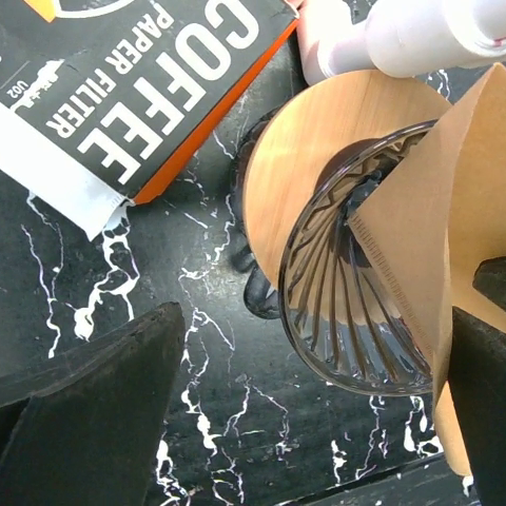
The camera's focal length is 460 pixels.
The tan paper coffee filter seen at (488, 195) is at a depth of 135 millimetres.
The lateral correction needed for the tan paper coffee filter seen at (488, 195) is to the right.
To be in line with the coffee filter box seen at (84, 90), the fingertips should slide 108 millimetres to the left.
